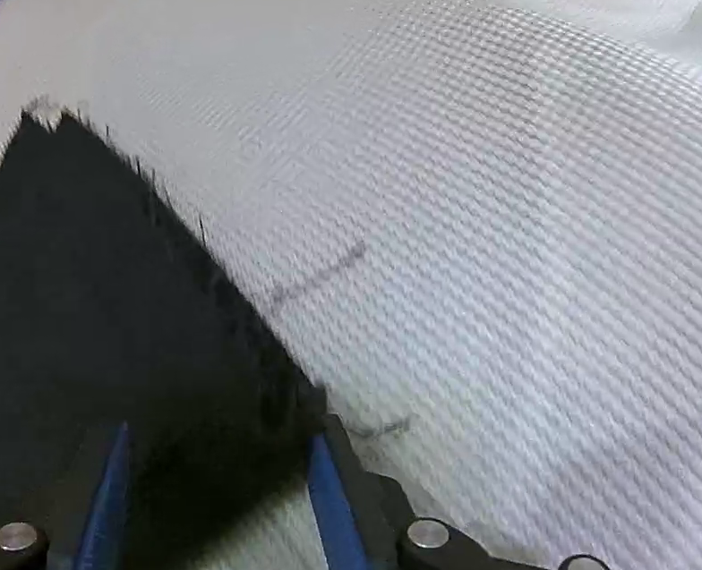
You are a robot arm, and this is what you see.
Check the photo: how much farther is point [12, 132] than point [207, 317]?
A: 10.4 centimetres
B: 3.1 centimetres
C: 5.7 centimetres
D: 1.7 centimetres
A: 10.4 centimetres
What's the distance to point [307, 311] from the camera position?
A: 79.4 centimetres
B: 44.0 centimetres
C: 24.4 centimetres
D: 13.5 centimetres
D: 13.5 centimetres
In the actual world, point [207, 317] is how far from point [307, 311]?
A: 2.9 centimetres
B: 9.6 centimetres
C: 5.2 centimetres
A: 2.9 centimetres
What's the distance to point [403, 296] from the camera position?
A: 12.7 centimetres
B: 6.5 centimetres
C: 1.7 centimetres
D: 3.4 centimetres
A: 12.7 centimetres
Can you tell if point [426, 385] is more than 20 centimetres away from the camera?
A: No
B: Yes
A: No
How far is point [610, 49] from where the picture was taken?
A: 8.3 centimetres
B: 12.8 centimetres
B: 12.8 centimetres
